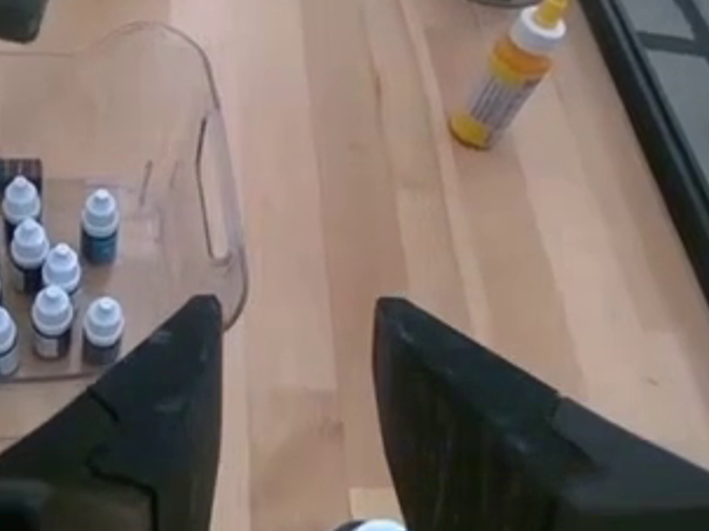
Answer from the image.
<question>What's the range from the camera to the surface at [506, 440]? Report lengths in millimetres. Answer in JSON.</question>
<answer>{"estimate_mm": 71}</answer>
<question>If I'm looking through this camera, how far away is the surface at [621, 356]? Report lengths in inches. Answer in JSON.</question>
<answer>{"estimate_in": 17.8}</answer>
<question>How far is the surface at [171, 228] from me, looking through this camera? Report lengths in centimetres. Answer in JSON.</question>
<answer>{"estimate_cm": 40.5}</answer>
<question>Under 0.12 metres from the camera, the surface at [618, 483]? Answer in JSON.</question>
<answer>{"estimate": true}</answer>
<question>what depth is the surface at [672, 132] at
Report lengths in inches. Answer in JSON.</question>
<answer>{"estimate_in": 22.0}</answer>
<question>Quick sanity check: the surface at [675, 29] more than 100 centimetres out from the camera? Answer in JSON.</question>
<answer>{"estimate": true}</answer>
